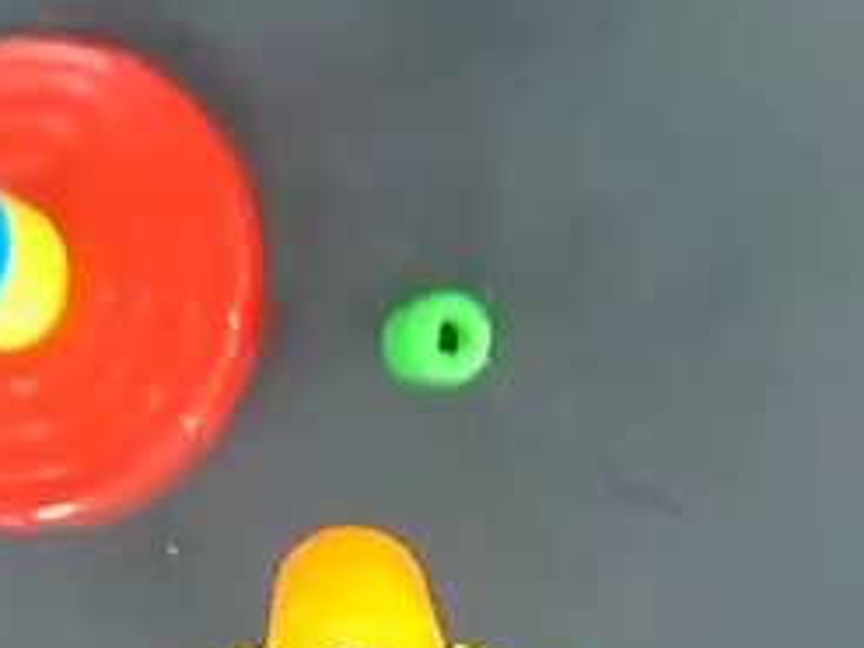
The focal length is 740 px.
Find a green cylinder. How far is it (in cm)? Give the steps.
Location: (435, 334)
Endpoints: (437, 292), (437, 387)
Size in pixels = 387 - 292 = 95 px
Physical size ~ 2.7 cm
Distance from the camera = focal length * physical size / size in pixels = 740 * 2.7 / 95 = 21.0 cm
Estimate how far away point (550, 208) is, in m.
0.265
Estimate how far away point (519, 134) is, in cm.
26.2
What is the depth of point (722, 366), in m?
0.277
